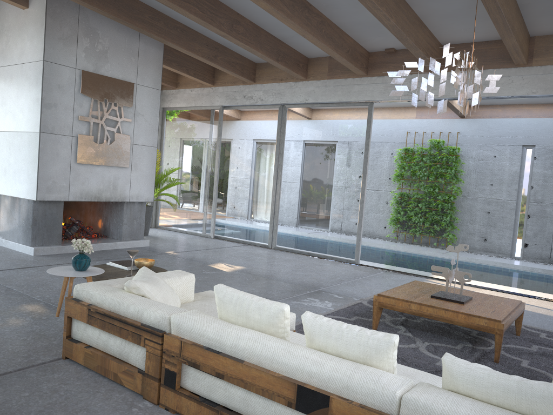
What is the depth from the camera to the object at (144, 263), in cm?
416.4
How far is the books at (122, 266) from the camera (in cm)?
431.2
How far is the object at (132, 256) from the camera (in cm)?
391.9
